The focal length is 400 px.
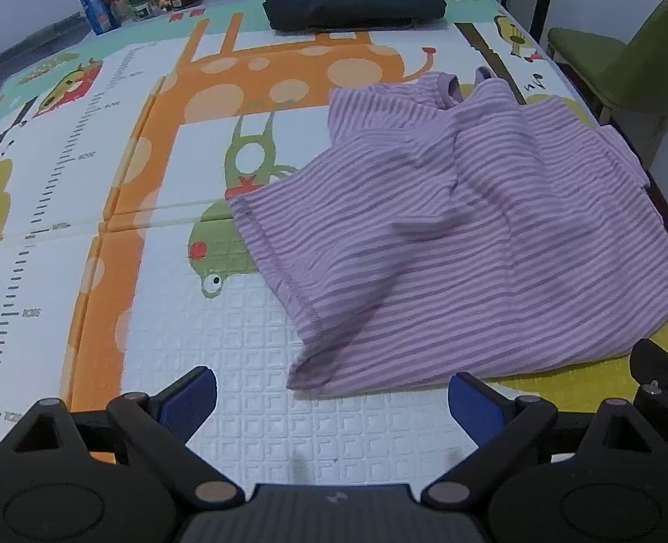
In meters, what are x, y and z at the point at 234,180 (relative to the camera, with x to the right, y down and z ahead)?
(-0.100, -0.091, 0.385)

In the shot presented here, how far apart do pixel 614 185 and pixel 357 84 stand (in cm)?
32.8

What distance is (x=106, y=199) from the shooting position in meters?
0.385

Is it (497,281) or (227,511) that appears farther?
(497,281)

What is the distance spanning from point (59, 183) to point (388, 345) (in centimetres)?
44.4

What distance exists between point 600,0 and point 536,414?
1936 millimetres

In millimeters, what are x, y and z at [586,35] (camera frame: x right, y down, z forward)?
(1020, -962, 1153)

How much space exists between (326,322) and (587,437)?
0.637 ft

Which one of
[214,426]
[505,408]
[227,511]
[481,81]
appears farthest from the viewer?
[481,81]

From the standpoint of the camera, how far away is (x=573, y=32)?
1163 millimetres

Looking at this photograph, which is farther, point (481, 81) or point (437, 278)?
point (481, 81)

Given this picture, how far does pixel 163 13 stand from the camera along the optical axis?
69.2 cm

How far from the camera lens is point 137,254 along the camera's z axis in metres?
0.345

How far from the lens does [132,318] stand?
31.1 cm

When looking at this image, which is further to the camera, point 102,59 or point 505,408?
point 102,59

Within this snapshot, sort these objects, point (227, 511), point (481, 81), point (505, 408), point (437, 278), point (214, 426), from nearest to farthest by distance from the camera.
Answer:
1. point (227, 511)
2. point (505, 408)
3. point (214, 426)
4. point (437, 278)
5. point (481, 81)

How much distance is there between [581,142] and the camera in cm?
37.6

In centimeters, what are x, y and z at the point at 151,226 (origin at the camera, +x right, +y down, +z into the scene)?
(-18.0, -4.4, 36.1)

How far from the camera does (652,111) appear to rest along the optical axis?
0.999 metres

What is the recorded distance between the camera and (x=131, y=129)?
0.445 metres

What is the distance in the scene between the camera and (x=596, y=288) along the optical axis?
0.292m

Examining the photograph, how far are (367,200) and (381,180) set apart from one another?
2.2cm

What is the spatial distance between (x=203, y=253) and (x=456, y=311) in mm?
221
